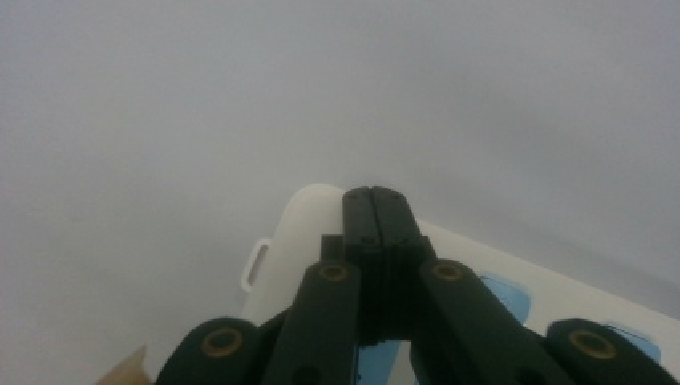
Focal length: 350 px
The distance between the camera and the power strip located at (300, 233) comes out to 113mm.
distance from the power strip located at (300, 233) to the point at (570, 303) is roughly 89mm
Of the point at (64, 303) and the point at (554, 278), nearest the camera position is the point at (554, 278).
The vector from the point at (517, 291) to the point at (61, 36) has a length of 207mm.
